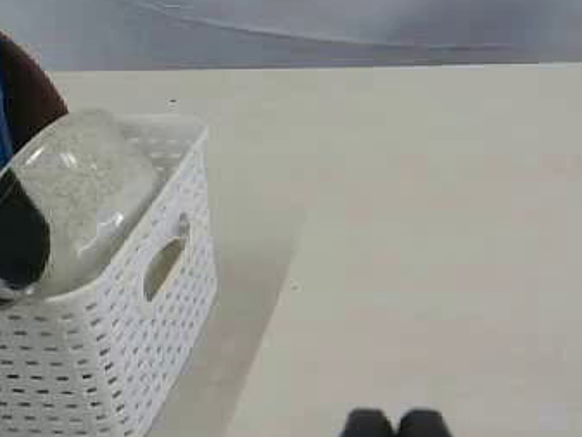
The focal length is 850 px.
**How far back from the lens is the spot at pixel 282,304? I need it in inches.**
17.1 in

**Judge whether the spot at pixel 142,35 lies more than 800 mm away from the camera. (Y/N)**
Y

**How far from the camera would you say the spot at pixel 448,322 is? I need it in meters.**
0.408 m

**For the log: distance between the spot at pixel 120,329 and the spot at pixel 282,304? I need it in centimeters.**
10.6 cm

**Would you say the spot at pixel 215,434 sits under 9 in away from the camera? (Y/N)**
N

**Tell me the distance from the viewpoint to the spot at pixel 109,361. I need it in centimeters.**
34.6 cm

